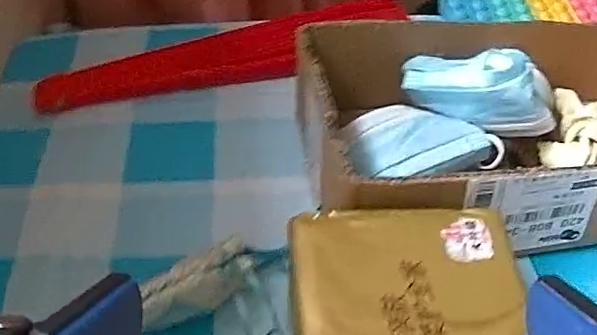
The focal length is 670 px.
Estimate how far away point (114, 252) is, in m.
0.337
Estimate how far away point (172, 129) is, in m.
0.419
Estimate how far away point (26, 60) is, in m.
0.474
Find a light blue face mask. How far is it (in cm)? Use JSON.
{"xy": [499, 92], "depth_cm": 34.3}
